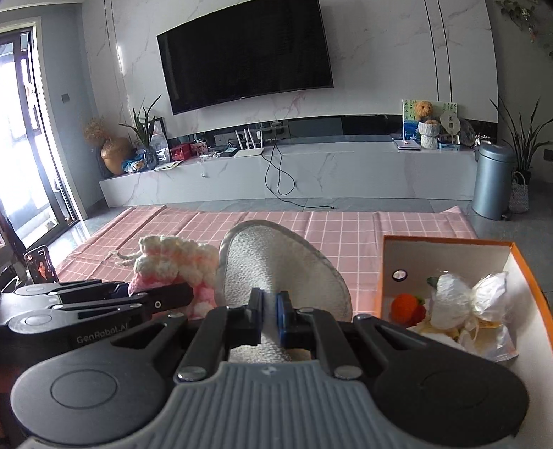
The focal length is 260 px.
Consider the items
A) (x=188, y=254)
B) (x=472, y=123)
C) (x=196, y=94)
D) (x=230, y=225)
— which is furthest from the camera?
(x=196, y=94)

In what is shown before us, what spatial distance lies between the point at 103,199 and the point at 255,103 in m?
2.031

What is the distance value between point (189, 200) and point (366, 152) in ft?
4.500

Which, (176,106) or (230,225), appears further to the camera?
(176,106)

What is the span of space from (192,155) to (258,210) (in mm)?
868

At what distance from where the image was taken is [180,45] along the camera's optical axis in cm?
158.0

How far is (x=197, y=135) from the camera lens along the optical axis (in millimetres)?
2069

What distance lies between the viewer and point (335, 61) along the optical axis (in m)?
1.487

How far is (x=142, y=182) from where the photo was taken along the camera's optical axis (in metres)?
2.125

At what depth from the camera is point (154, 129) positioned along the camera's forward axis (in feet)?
6.887

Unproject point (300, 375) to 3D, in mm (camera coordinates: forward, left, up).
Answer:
(53, -6, -34)

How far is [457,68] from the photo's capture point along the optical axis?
1.227 meters

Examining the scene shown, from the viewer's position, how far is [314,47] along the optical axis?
1387 millimetres

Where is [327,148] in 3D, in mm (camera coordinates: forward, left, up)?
(1638, -327, 488)

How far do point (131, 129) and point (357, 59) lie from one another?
206.4 centimetres

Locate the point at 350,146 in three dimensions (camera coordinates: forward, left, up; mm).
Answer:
(1632, -481, 509)

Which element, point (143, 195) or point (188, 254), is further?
point (143, 195)

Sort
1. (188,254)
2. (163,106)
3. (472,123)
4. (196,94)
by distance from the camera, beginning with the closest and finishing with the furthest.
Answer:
(188,254) < (472,123) < (196,94) < (163,106)

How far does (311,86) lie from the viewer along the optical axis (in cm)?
153.1

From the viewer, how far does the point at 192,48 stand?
157.1cm

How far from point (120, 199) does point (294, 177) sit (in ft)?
5.777

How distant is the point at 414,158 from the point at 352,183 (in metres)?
0.435

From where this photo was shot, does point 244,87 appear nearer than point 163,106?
Yes
